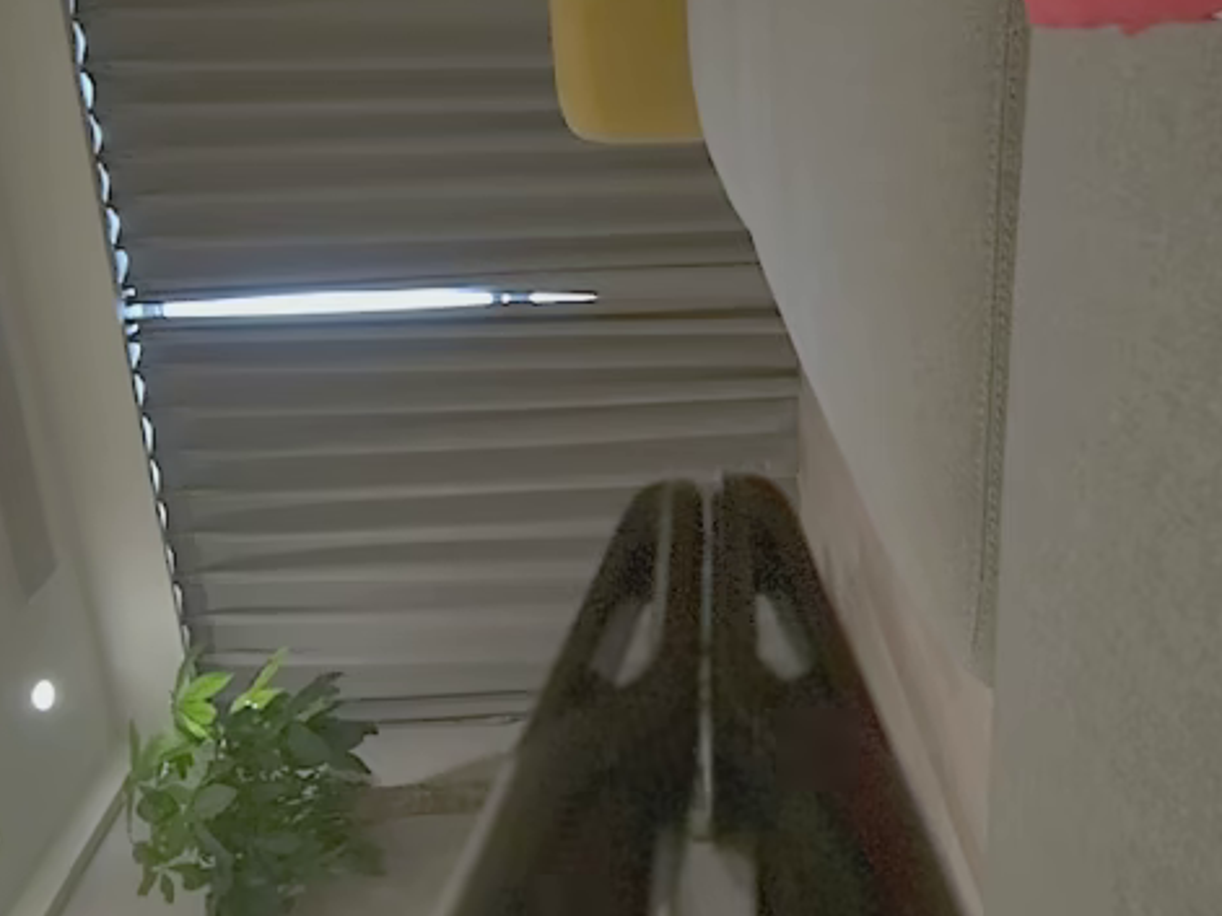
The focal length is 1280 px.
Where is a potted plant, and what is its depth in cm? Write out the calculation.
Position in the image: (247, 777)
Opposite edges: (140, 883), (346, 717)
Size in pixels = √((346 - 140)² + (883 - 717)²) = 265 px
Physical size ≈ 68.6 cm
Distance from the camera = focal length × physical size / size in pixels = 1280 × 68.6 / 265 = 331.4 cm
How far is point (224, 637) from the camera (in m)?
4.142
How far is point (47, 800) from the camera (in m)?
3.799
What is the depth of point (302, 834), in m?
3.372
